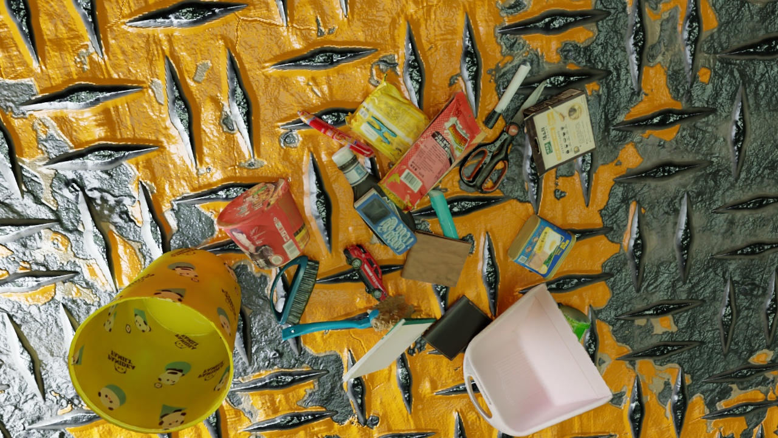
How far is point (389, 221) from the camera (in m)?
0.97
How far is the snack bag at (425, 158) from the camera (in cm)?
94.8
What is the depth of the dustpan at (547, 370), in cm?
102.9
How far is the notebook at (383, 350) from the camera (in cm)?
102.7
